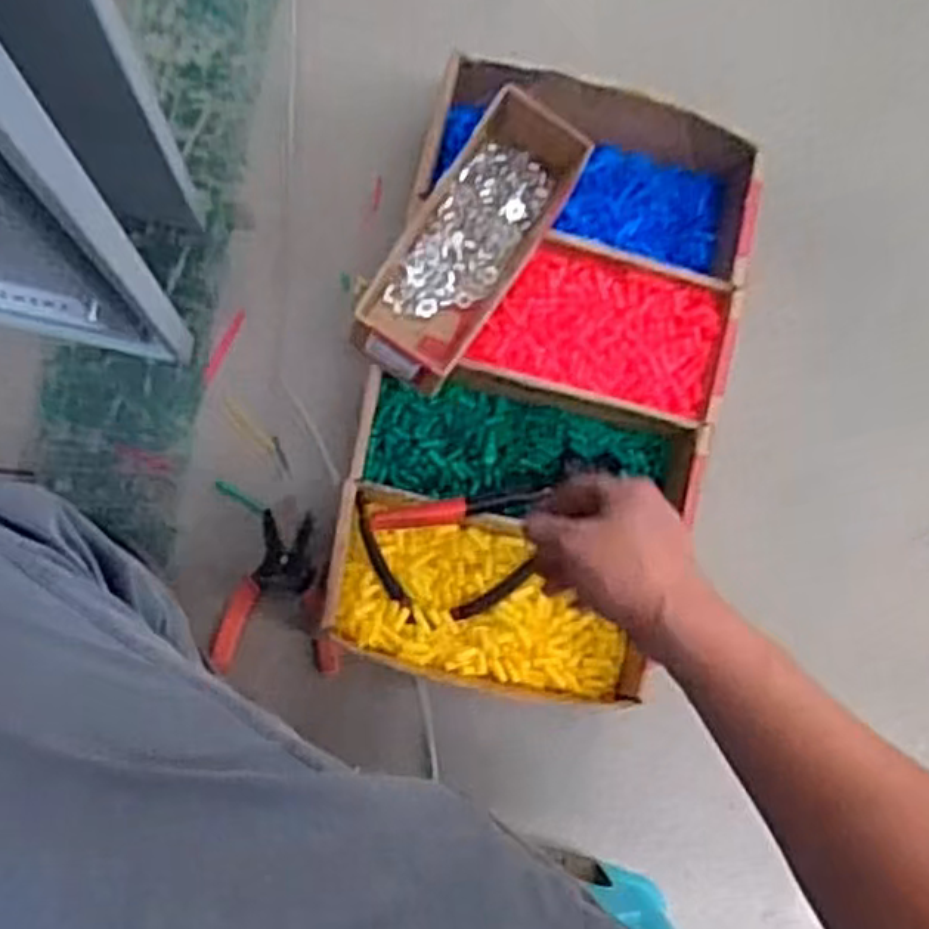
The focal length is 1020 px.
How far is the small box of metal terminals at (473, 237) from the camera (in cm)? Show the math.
Edge pixels: (557, 116), (381, 369)
Actual size ≈ 25.0 cm
Size in pixels = √((557 − 381)² + (369 − 116)²) = 308 px
Distance = focal length × actual size / size in pixels = 1020 × 25.0 / 308 = 82.8 cm
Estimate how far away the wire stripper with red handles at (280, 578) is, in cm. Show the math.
Edge pixels: (272, 508), (211, 667)
Actual size ≈ 15.7 cm
Size in pixels = √((272 − 211)² + (667 − 508)²) = 170 px
Distance = focal length × actual size / size in pixels = 1020 × 15.7 / 170 = 94.2 cm
